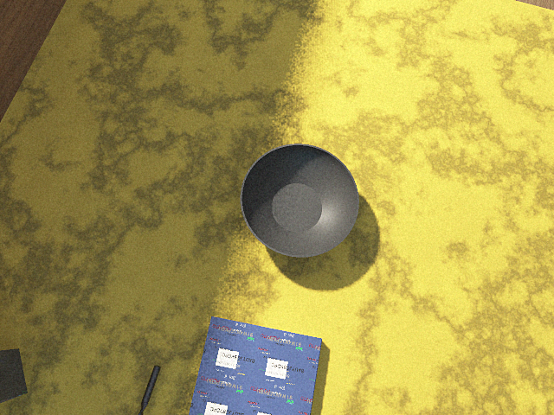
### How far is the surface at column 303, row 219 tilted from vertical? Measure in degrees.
90 degrees

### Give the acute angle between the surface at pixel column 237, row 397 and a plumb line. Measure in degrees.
90 degrees

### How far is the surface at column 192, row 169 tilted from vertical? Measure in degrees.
90 degrees

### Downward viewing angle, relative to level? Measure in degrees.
74 degrees

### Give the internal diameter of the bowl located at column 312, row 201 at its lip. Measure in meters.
0.144 meters

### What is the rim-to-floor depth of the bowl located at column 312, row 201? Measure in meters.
0.041 meters

